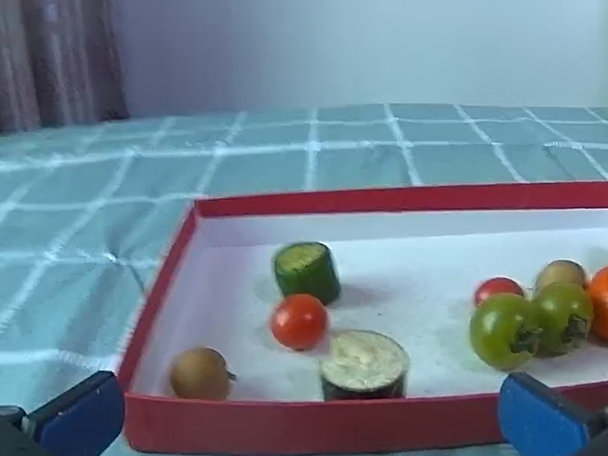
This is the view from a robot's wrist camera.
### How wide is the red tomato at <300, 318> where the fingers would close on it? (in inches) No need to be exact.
roughly 1 inch

